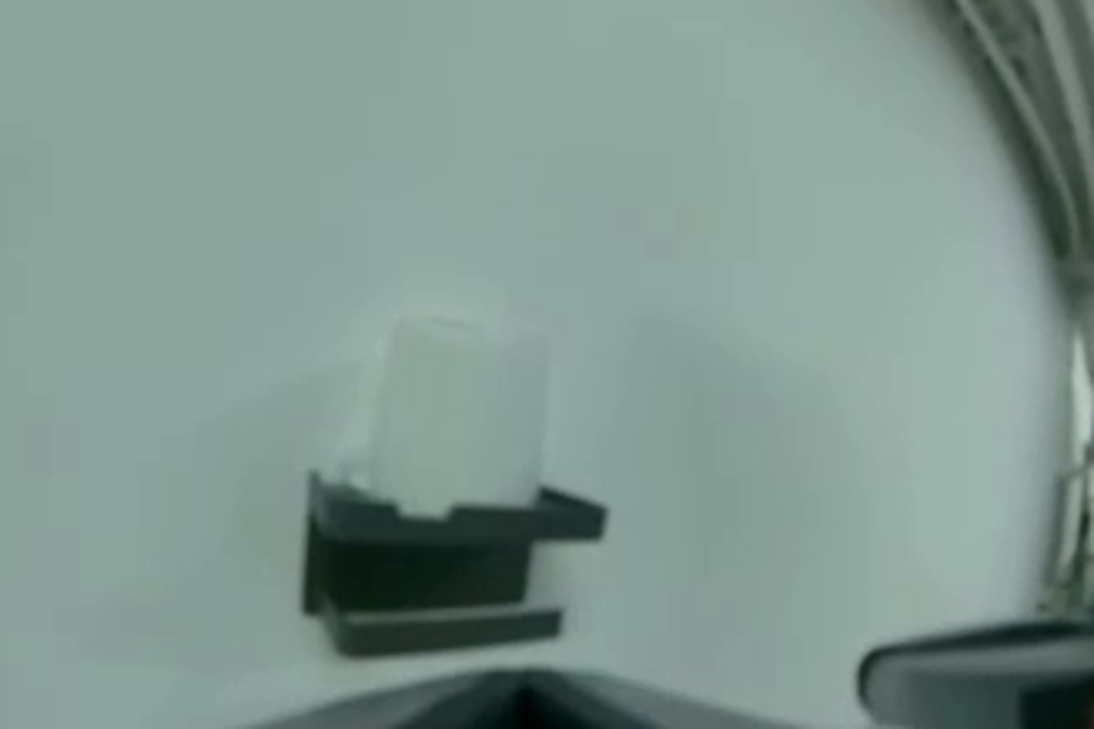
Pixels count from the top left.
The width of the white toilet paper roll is 9.5 centimetres.
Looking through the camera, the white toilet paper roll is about 26.4 centimetres away.
